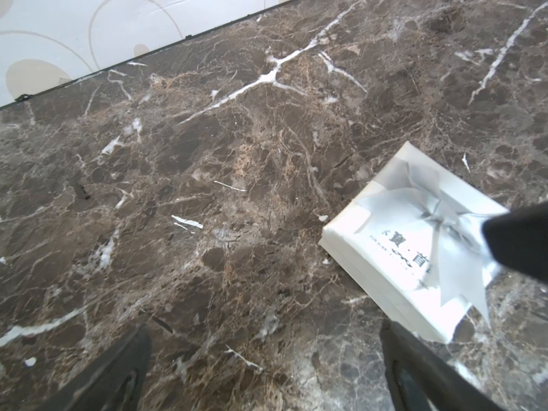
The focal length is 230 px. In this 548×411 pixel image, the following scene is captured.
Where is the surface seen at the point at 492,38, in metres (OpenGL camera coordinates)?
(0.249, 0.179, -0.271)

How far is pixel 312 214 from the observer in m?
0.180

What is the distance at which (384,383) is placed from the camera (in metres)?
0.140

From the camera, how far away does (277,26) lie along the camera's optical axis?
0.270 m

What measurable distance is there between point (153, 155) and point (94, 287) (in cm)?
10.4

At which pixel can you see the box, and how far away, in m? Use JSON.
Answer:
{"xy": [402, 241], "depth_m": 0.134}

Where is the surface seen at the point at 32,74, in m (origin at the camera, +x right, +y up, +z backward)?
(-0.256, 0.130, -0.232)

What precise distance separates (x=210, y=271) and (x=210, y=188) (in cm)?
6.1

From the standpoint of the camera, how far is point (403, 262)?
5.10 inches

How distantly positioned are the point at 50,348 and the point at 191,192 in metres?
0.126

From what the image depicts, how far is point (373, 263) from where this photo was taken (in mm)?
129

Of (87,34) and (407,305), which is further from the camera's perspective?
(87,34)

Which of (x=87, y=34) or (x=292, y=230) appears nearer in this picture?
(x=292, y=230)

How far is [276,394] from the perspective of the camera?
0.444 ft

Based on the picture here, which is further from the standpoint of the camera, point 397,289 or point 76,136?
point 76,136

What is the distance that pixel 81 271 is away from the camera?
0.157m

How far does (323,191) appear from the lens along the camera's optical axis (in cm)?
18.8

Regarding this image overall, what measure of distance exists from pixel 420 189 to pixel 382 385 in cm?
11.1
